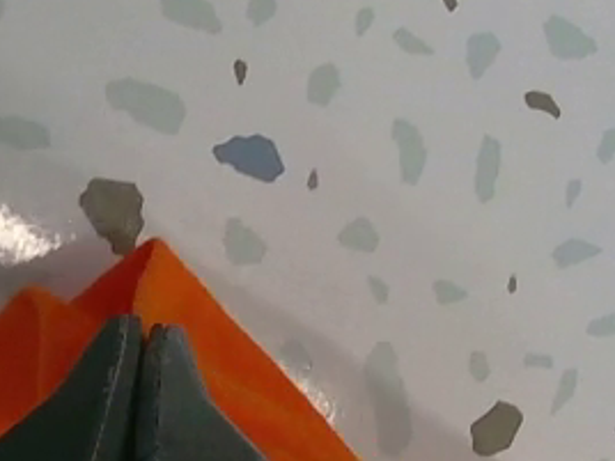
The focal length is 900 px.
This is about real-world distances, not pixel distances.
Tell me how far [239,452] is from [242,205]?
13.8 cm

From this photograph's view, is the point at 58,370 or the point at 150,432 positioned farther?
the point at 58,370

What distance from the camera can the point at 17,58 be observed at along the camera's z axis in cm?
19.7

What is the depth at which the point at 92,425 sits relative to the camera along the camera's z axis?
0.097 metres

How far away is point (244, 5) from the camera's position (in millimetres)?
224

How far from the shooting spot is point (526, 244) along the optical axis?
0.890 ft

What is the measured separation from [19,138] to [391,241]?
10.4 centimetres

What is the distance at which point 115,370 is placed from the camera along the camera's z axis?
0.116 meters

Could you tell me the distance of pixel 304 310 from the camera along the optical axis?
236 millimetres

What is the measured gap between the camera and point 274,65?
0.752 feet

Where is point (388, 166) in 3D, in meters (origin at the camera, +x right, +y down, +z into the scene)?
(0.021, -0.018, 0.247)

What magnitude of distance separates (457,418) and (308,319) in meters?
0.057

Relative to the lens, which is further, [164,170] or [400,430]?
[400,430]

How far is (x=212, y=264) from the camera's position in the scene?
0.223 meters

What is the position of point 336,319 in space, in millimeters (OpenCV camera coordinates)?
(7, 24, 241)

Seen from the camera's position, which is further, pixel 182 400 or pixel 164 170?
pixel 164 170

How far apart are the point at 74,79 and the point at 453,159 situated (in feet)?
0.360

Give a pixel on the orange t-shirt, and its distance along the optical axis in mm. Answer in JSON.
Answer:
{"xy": [237, 374], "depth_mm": 225}
